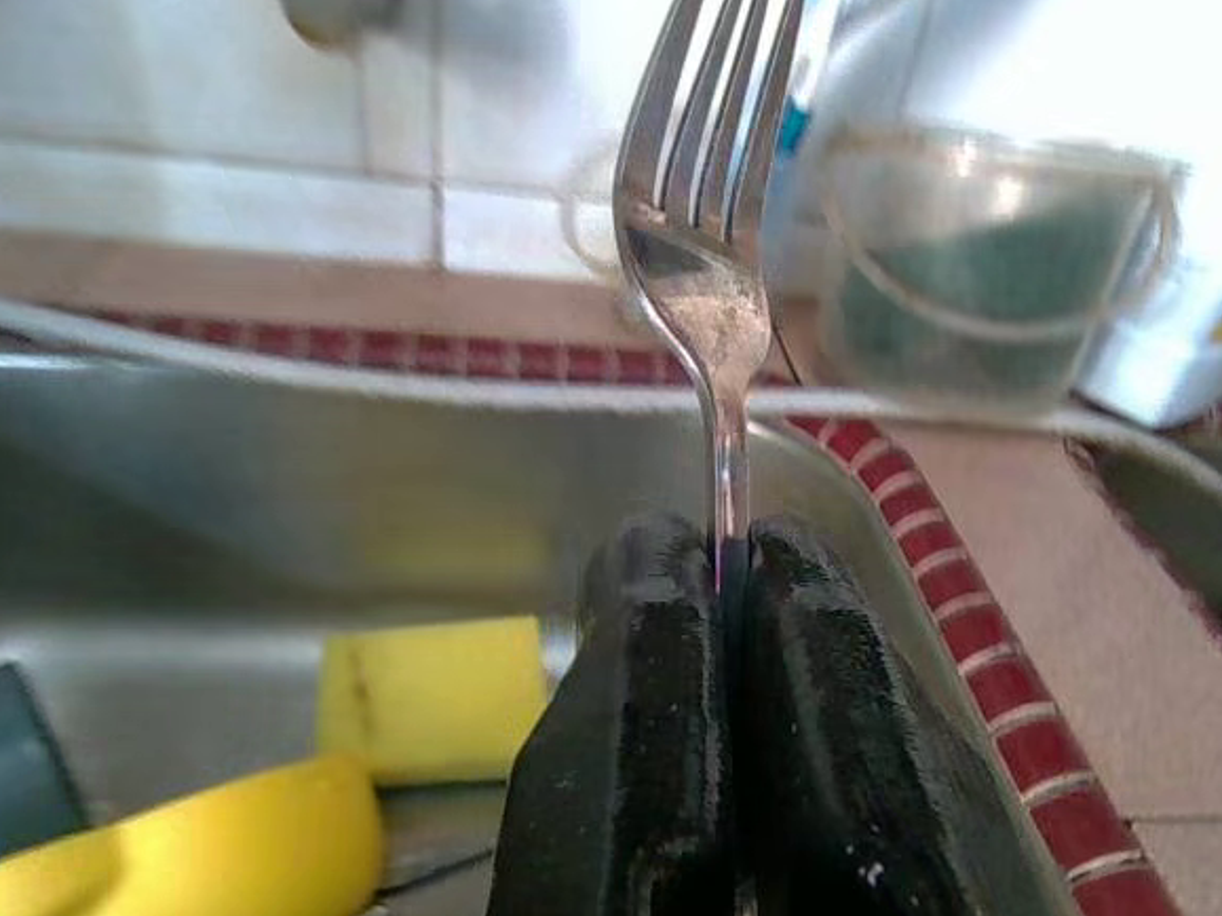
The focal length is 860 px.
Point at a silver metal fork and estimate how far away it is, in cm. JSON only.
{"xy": [686, 203], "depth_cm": 11.5}
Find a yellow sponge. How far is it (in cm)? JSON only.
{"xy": [440, 701], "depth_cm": 34.5}
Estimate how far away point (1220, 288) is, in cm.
30.8
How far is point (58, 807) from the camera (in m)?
0.257
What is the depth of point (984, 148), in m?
0.267
